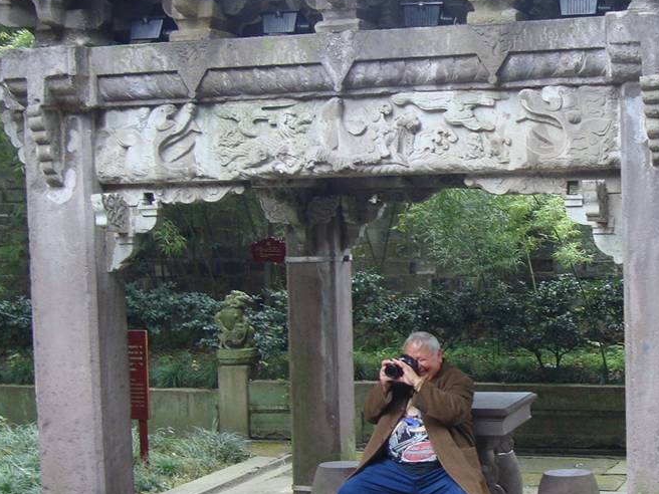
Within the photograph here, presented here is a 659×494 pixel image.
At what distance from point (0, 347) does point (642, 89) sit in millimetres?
12746

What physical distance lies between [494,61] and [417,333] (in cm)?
181

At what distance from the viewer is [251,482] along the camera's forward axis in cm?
1079

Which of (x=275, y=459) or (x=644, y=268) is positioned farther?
(x=275, y=459)

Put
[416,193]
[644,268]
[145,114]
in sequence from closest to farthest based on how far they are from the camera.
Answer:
[644,268] < [145,114] < [416,193]

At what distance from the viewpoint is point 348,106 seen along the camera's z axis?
6308mm

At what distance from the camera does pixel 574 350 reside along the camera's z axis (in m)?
13.3

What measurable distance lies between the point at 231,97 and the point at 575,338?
7468 millimetres

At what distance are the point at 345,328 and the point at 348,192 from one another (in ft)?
3.56

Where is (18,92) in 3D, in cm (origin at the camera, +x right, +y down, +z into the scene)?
(-160, -79, 686)

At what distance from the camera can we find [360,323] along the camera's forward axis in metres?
15.0

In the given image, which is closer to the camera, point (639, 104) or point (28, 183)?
point (639, 104)

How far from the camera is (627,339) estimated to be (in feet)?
19.2

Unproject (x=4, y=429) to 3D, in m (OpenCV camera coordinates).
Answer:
(-3.22, 1.83, 13.06)

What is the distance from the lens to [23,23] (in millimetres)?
6909

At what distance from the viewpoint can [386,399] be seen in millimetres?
7183

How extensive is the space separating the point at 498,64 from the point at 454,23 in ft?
2.57

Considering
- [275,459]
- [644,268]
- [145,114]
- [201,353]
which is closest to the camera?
[644,268]

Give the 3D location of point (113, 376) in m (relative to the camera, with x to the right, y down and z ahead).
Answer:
(-1.13, 0.68, 6.84)

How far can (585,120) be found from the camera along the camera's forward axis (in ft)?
19.2

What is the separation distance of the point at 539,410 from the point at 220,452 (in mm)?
3197

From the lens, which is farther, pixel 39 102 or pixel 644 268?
pixel 39 102

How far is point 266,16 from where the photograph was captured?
6794mm
